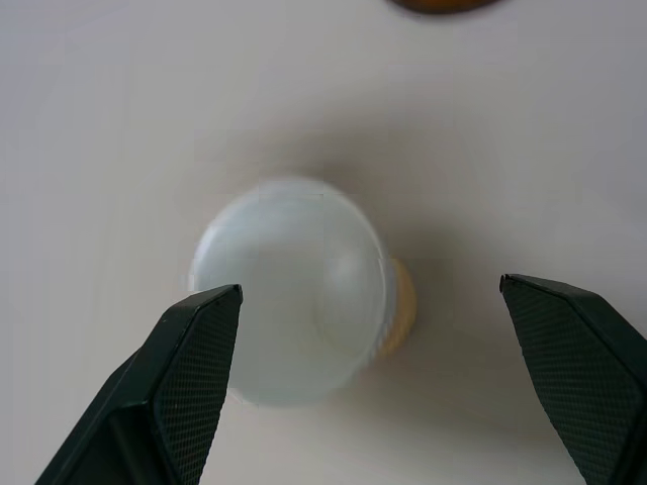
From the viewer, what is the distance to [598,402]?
6.8 cm

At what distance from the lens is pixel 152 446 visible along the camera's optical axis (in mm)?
60

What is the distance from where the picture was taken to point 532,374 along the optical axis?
0.09 meters

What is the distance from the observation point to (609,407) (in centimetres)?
6.5

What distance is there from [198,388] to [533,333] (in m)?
0.07

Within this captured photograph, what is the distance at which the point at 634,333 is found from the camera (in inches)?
2.66

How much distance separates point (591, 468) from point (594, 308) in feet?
0.09

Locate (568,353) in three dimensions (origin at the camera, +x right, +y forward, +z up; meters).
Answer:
(0.047, 0.075, -0.021)

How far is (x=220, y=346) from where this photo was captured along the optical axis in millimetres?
87

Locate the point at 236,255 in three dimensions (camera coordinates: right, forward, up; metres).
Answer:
(-0.033, 0.149, -0.004)

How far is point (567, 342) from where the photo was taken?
0.07 metres

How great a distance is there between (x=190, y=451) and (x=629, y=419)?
0.07 metres

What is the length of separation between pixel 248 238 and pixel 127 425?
9.5 centimetres

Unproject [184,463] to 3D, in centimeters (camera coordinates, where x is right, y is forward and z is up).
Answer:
(-2.4, 6.7, -3.7)

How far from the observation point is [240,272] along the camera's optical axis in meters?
0.15

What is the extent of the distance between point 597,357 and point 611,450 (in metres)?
0.01

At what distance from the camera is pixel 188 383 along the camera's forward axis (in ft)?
0.23
